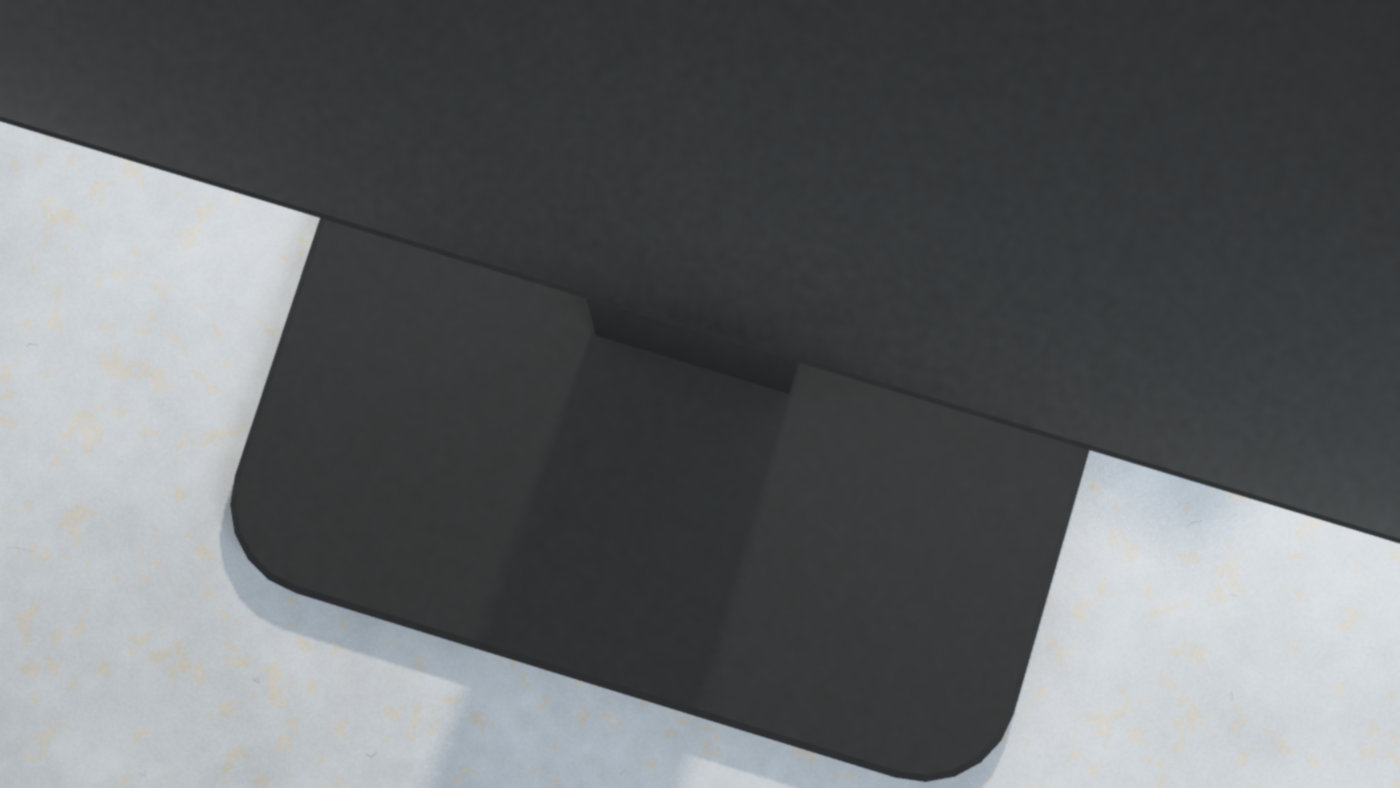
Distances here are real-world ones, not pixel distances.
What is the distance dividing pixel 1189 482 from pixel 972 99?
1.323 ft

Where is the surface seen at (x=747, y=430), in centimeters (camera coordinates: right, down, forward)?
(1.3, 1.0, 69.4)

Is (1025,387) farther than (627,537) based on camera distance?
No

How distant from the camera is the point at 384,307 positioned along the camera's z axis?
699 mm

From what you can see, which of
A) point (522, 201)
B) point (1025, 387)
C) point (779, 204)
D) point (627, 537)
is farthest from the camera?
point (627, 537)

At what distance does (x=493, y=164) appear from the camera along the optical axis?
17.74 inches

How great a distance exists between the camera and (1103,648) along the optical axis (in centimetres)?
69.6

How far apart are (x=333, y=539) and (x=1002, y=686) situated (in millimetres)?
184

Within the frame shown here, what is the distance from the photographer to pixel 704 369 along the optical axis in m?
0.70

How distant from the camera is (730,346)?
2.111ft

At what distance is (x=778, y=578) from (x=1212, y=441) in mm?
203

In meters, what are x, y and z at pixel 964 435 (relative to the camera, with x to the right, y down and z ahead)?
(0.072, 0.011, 0.694)

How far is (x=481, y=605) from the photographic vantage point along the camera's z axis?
0.69 m

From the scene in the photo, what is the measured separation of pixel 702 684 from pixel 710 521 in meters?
0.04

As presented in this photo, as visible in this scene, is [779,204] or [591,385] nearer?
[779,204]

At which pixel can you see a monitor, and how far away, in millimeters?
(800, 220), 418 millimeters

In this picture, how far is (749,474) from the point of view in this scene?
2.272 ft

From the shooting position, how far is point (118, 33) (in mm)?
437
